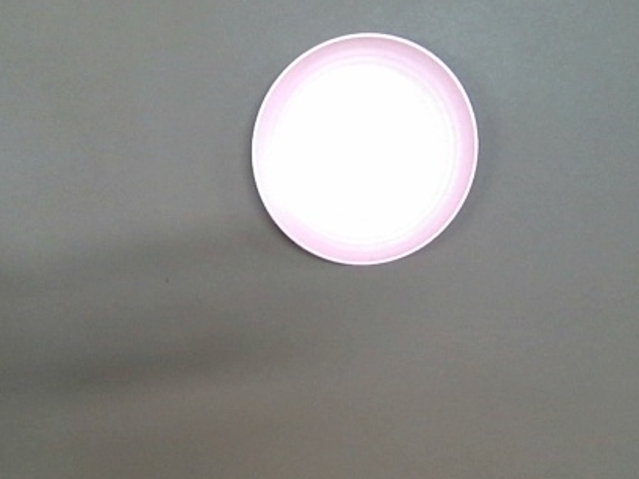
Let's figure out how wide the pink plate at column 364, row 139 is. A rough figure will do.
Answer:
My estimate is 20 cm.
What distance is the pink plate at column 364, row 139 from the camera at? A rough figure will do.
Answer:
Looks like 53 cm.
